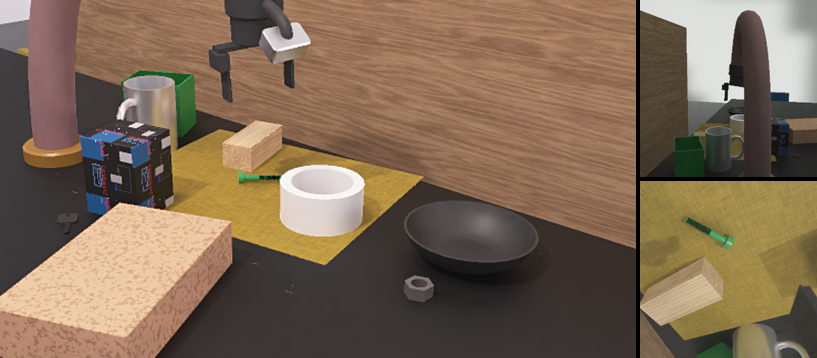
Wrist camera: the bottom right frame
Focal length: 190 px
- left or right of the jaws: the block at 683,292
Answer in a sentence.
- Horizontally, the block at 683,292 is offset from the gripper to the left.
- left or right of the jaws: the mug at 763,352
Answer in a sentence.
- Horizontally, the mug at 763,352 is offset from the gripper to the right.
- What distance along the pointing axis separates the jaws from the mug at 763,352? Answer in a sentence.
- The forward offset of the mug at 763,352 from the gripper's fingertips along the tool axis is 8.3 cm.
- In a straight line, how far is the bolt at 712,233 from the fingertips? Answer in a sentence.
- Measured at the fingertips, my distance to the bolt at 712,233 is 12.3 cm.
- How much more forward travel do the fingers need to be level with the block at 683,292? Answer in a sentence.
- Only counting the approach direction, the block at 683,292 is forward of the fingertip plane by 10.0 cm.
